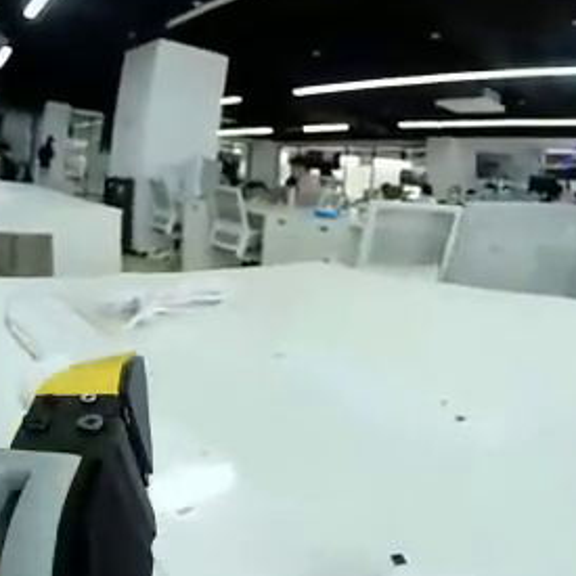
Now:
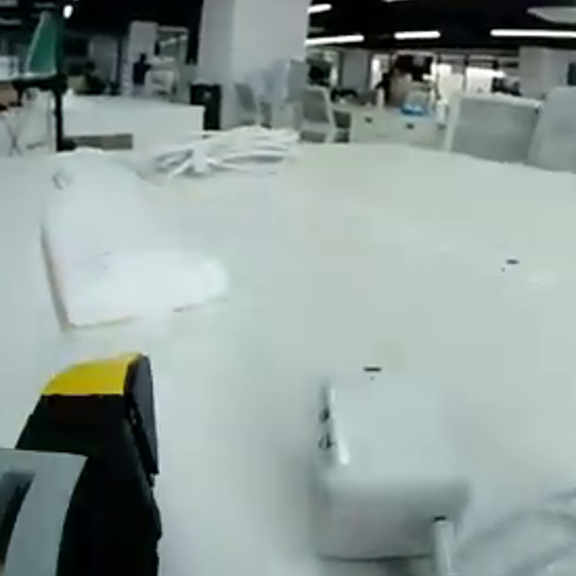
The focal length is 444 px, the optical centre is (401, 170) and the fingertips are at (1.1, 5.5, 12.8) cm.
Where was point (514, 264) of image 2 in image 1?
[465, 421]
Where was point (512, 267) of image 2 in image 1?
[463, 423]
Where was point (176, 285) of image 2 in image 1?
[181, 484]
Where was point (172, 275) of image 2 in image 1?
[175, 472]
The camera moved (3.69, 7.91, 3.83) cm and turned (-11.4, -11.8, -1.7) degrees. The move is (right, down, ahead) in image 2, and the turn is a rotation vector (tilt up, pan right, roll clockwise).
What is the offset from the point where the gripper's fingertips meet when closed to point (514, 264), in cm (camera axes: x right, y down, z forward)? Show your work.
Match in image 1: (465, 421)
Lens distortion: too large to triangulate
Depth by eye: about 33.1 cm
Right of the camera: about 8.7 cm
Down from the camera: about 7.3 cm
Offset = (right, down, depth) - fingertips = (8.7, 7.3, 33.1) - (1.1, 5.5, 12.8) = (7.6, 1.8, 20.3) cm
Is that point where the fingertips would close? no
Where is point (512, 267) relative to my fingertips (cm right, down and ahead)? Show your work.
Match in image 1: (463, 423)
Lens distortion: too large to triangulate
Depth by eye: about 32.9 cm
Right of the camera: about 8.5 cm
Down from the camera: about 7.5 cm
Offset = (right, down, depth) - fingertips = (8.5, 7.5, 32.9) - (1.1, 5.5, 12.8) = (7.4, 2.0, 20.1) cm
Is that point where the fingertips would close? no
